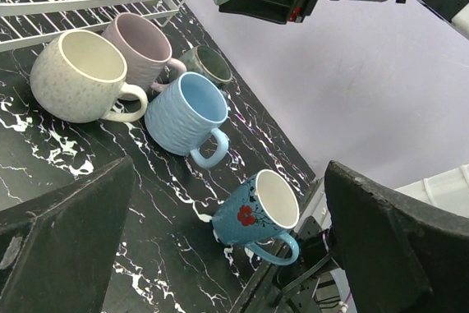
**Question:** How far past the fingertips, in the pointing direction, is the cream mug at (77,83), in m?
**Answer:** 0.165

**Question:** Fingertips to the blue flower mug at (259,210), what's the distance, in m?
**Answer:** 0.251

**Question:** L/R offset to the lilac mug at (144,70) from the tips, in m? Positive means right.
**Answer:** -0.117

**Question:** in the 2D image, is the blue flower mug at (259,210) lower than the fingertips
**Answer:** yes

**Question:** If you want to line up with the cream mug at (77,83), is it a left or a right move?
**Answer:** left

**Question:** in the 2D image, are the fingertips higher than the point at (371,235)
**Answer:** yes

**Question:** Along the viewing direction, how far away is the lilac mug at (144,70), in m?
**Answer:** 0.434

